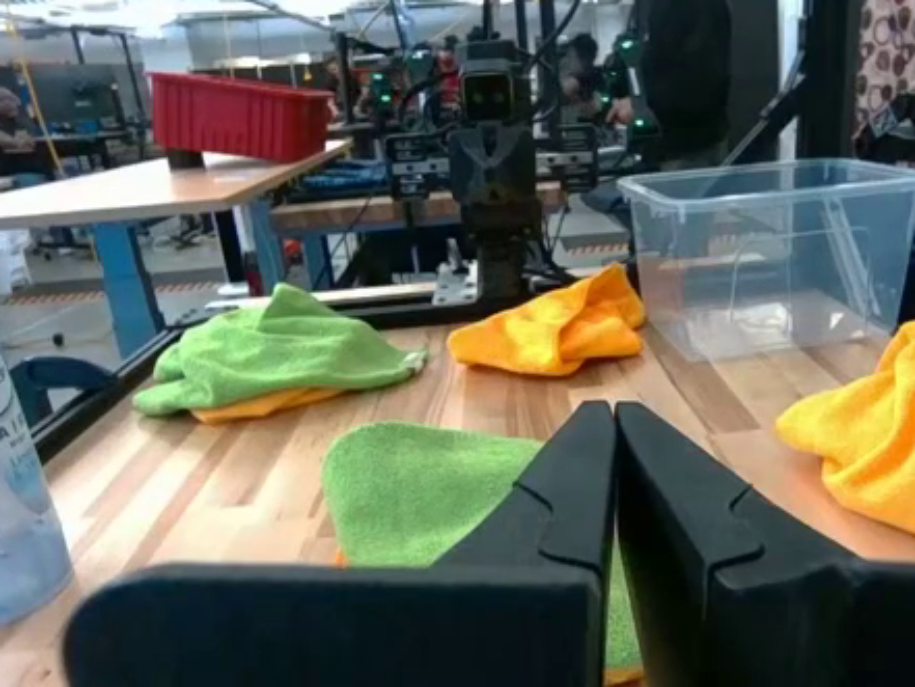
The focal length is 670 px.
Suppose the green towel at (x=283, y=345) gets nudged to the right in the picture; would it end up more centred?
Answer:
Yes
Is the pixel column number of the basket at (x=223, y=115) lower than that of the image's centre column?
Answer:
Yes
